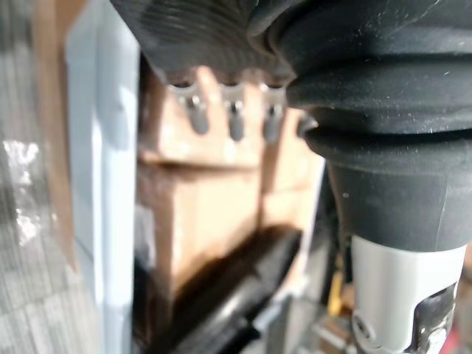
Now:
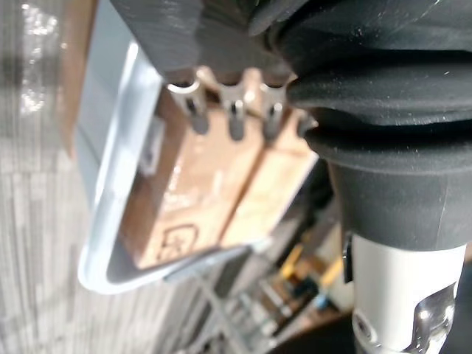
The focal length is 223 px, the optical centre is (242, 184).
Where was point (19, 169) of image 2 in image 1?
[30, 298]
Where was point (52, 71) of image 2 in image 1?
[43, 192]
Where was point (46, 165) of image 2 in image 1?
[56, 285]
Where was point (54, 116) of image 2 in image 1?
[54, 233]
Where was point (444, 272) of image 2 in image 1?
on the gripper
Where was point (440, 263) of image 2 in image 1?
on the gripper
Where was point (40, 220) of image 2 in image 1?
[63, 345]
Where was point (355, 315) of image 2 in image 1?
on the gripper
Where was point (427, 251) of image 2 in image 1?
on the gripper
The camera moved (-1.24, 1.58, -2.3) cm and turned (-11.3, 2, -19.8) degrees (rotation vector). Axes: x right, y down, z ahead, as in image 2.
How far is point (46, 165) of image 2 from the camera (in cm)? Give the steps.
In image 1: (56, 285)
Lens distortion: small
Corrected for the turn = (56, 285) rotated by (11.3, -2, 19.8) degrees = (34, 171)
Shift in x = 34 − 46 = -12 px
Pixels from centre = 34 − 242 = -208 px
Depth = (focal length × move right − pixels from centre × move ahead) / shift = (223 × (-1.24) − (-208) × (-2.3)) / (-12) = (-276.52 − 478.4) / (-12) = -754.92 / (-12) = 62.9 cm
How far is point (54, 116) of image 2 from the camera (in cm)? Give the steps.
In image 1: (54, 233)
Lens distortion: small
Corrected for the turn = (54, 233) rotated by (11.3, -2, 19.8) degrees = (41, 120)
Shift in x = 41 − 54 = -13 px
Pixels from centre = 41 − 242 = -201 px
Depth = (focal length × move right − pixels from centre × move ahead) / shift = (223 × (-1.24) − (-201) × (-2.3)) / (-13) = (-276.52 − 462.3) / (-13) = -738.82 / (-13) = 56.8 cm
